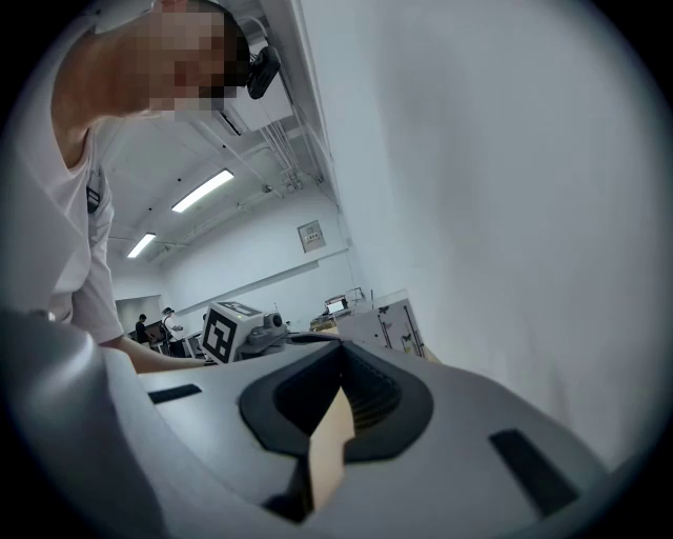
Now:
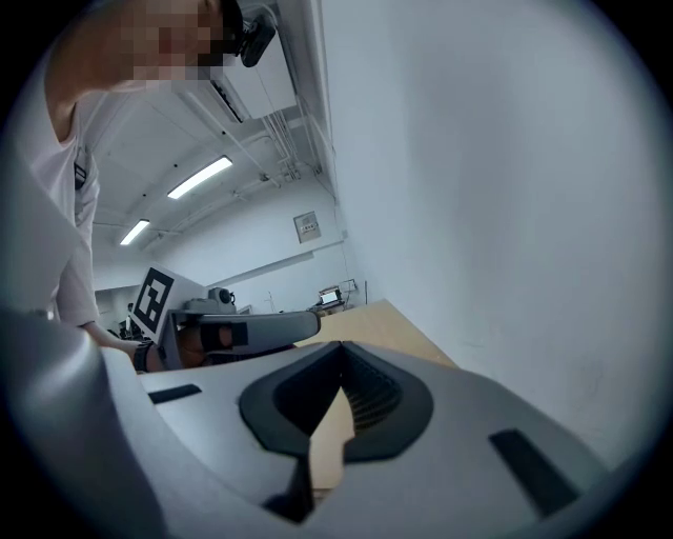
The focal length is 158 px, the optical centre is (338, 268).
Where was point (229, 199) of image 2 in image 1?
[234, 211]
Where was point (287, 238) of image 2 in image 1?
[292, 248]
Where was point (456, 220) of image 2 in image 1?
[461, 222]
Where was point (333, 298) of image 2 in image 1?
[340, 307]
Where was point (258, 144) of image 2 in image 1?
[258, 156]
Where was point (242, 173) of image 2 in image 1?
[244, 185]
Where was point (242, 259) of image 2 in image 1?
[248, 270]
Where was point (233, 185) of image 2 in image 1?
[237, 198]
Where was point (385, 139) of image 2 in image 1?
[375, 138]
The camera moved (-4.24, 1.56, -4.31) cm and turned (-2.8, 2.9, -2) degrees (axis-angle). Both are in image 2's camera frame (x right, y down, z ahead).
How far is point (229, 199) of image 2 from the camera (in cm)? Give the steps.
In image 1: (234, 211)
Lens distortion: too large to triangulate
Depth: about 262.4 cm
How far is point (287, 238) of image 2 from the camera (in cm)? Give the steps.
In image 1: (292, 248)
Lens distortion: small
With the camera's turn undone = (292, 248) rotated by (2.8, -2.9, 2) degrees = (284, 238)
Parallax in x = 284 - 287 = -3 px, too small to triangulate
Depth: about 290.3 cm
